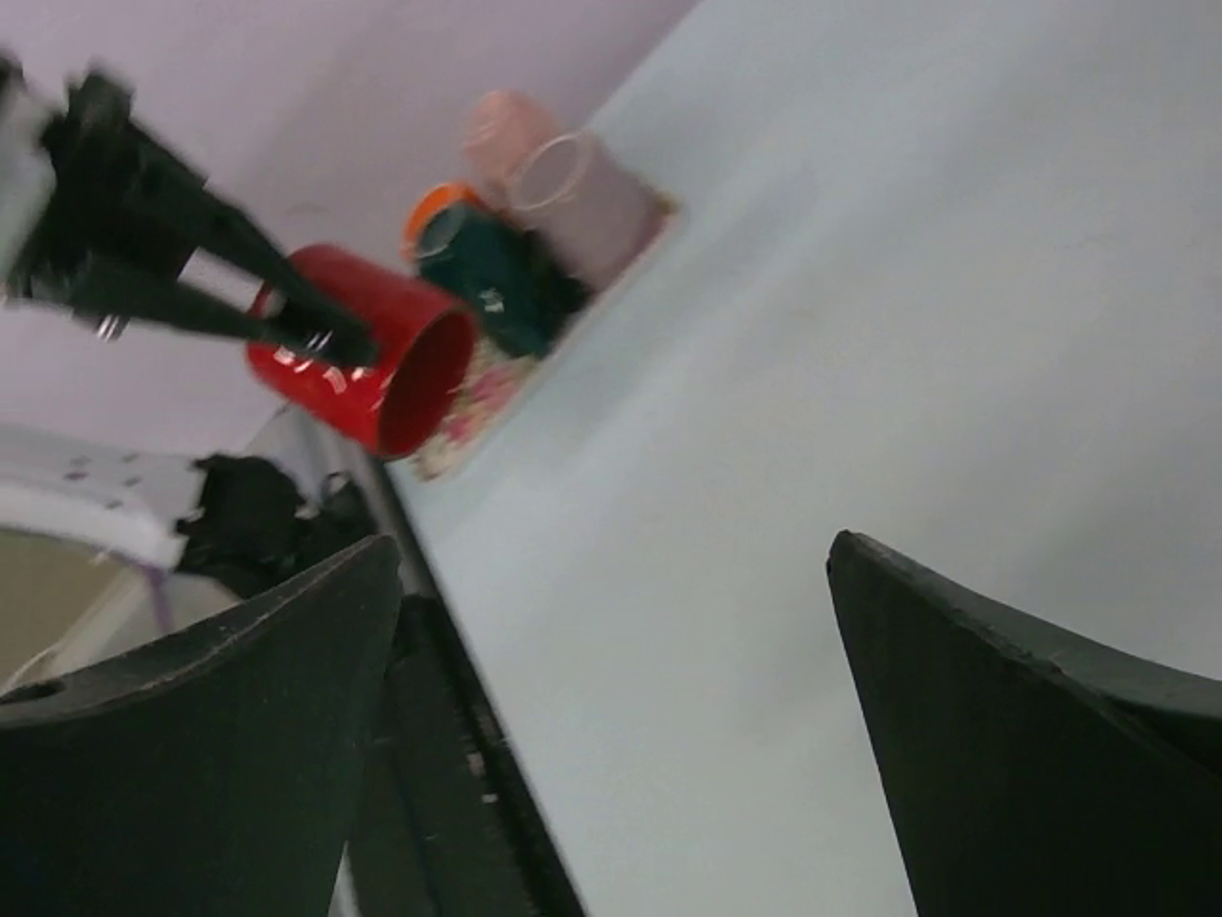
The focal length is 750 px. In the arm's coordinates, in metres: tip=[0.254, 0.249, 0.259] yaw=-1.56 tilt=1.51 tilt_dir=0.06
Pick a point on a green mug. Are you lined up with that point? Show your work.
Green mug: at (503, 283)
Going straight down, the gripper lands at: (931, 773)
Gap right in the image ≈ -0.205 m
Gap up in the image ≈ 0.348 m
Image right, in the arm's axes = (cos(yaw), sin(yaw)) = (cos(-1.56), sin(-1.56)) = (0.011, -1.000)
Image up, in the arm's axes = (-sin(yaw), cos(yaw)) = (1.000, 0.011)
Move = gap right × image right + gap up × image up = -0.205 × (0.011, -1.000) + 0.348 × (1.000, 0.011) = (0.346, 0.209) m
New position = tip + move = (0.254, 0.249) + (0.346, 0.209) = (0.600, 0.458) m
Distance to move = √(0.346² + 0.209²) = 0.404 m
Lined up (within 0.02 m)? 0.404 ≥ 0.02, so no
